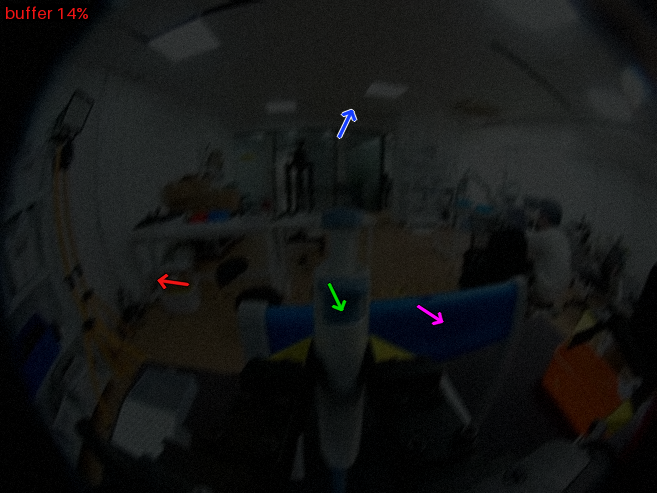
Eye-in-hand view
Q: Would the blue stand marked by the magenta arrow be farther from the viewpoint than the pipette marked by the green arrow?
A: yes
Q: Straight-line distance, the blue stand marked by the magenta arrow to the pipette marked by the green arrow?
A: Around 0.13 m, point to point.
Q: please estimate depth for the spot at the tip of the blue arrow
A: That's 4.07 m.
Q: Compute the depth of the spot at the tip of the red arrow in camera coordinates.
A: Roughly 1.63 m from the viewpoint.
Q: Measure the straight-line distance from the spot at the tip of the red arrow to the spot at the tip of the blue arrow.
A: Just about 4.73 m.
